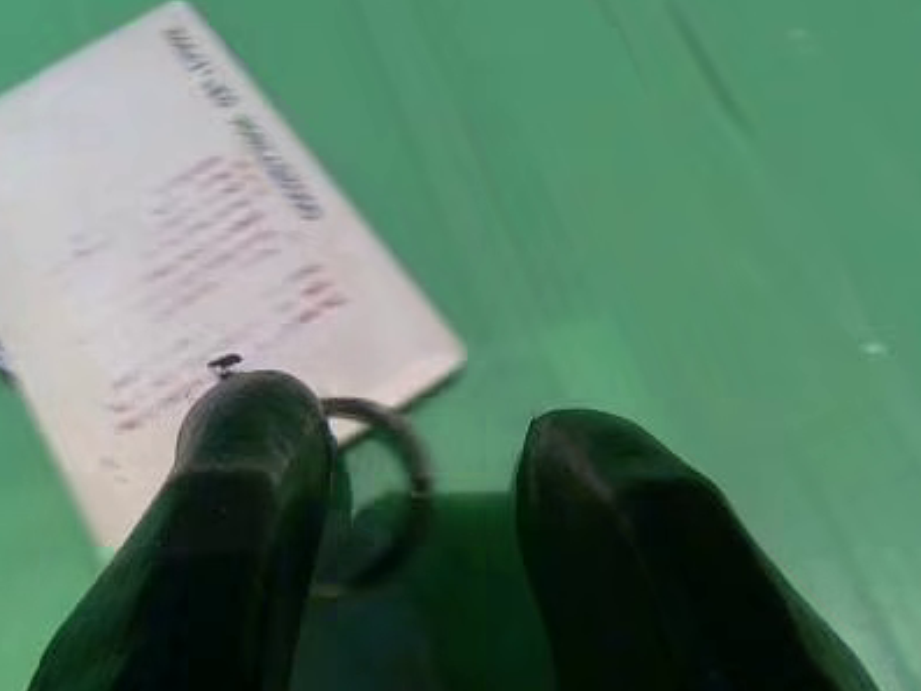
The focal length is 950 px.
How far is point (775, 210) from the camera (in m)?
0.140
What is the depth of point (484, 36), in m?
0.158
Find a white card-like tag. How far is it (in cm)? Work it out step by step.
Position in the image: (143, 226)
Edge pixels: (6, 348), (328, 181)
Span in pixels = sqrt((328 - 6)**2 + (348 - 181)**2) = 363 px
Real span ~ 5.3 cm
Depth = focal length * real span / span in pixels = 950 * 5.3 / 363 = 13.9 cm
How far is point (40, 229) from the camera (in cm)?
14.3
